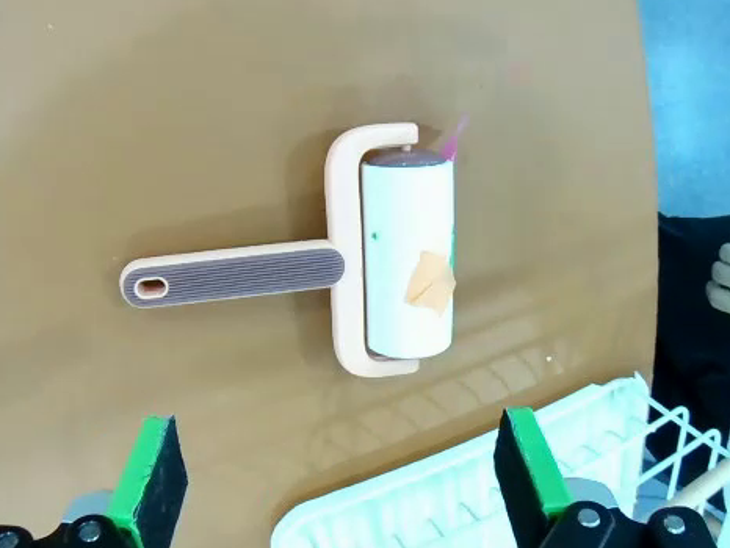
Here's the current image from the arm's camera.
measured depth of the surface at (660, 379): 0.666 meters
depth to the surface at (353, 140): 0.280 meters
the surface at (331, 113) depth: 0.294 meters
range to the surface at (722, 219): 0.610 meters
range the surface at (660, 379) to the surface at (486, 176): 0.495 meters
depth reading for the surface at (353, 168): 0.281 meters
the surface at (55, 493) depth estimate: 0.292 meters
